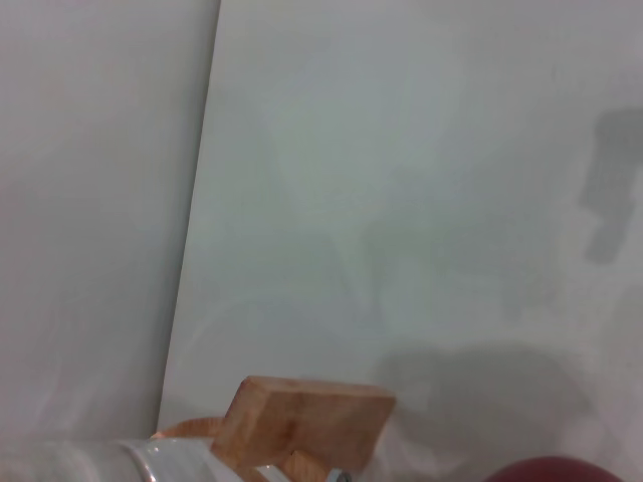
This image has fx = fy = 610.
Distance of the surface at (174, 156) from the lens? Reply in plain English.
Around 43.9 centimetres.
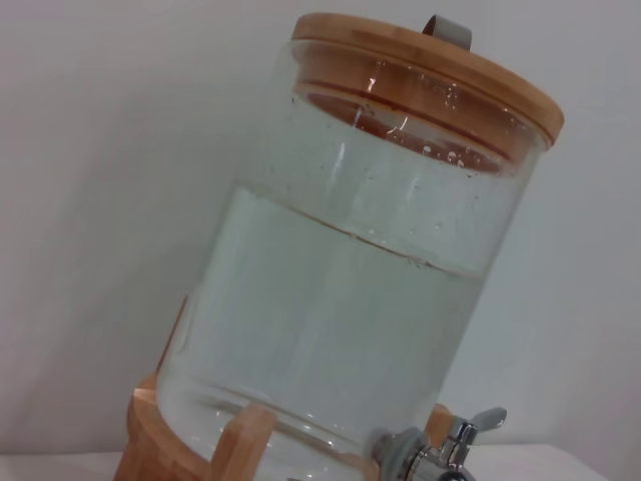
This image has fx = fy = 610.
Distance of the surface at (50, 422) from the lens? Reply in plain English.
Around 42.7 centimetres.
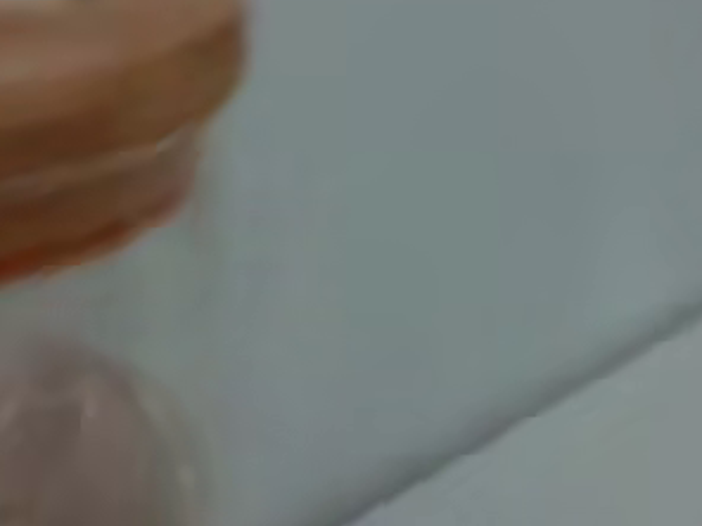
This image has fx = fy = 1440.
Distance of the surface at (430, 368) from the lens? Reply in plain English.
Around 65.4 centimetres.
